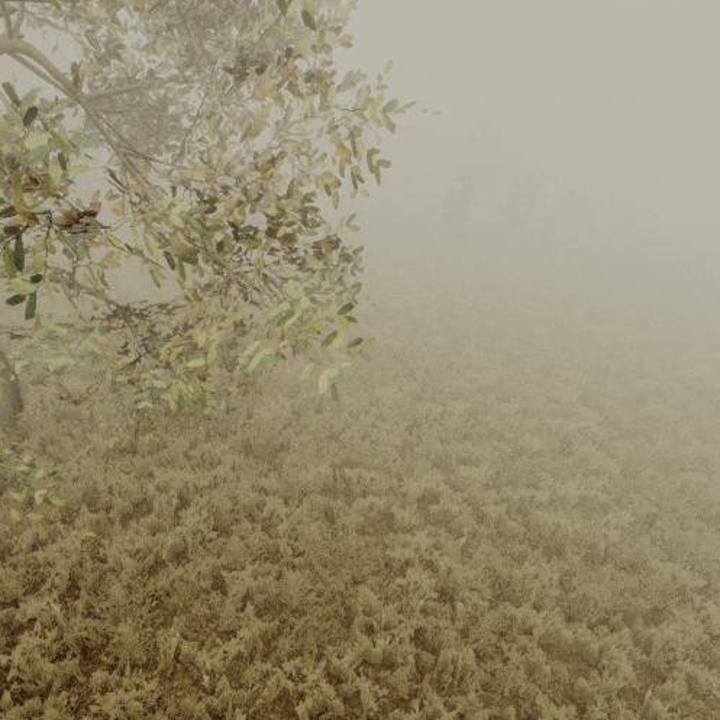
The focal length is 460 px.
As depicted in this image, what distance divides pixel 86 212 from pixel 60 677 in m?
5.22

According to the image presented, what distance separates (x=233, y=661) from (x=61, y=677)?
1.82 m

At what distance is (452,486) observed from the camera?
8693 mm

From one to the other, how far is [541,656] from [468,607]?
36.9 inches

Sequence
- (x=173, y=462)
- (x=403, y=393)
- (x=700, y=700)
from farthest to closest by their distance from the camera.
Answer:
(x=403, y=393) > (x=173, y=462) > (x=700, y=700)

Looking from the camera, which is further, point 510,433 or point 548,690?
point 510,433

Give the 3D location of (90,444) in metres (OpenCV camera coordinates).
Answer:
(-4.90, 1.53, 7.99)

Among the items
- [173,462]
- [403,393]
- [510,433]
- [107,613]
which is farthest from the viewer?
[403,393]

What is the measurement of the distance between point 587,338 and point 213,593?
14.8 meters

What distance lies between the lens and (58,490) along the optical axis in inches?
251

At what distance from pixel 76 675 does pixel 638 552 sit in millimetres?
7891

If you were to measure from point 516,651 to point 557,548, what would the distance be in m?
2.30

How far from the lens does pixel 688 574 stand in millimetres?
6788

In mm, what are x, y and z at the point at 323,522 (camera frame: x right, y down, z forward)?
(-593, 2570, 7219)

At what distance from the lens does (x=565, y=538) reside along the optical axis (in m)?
7.72

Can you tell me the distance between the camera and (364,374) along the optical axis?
11061 mm

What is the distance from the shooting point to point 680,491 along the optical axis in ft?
31.8

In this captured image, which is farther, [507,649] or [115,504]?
[115,504]

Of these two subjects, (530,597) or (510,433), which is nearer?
(530,597)

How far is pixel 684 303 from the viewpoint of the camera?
846 inches

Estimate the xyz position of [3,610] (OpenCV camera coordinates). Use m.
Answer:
(-4.12, 2.90, 4.95)
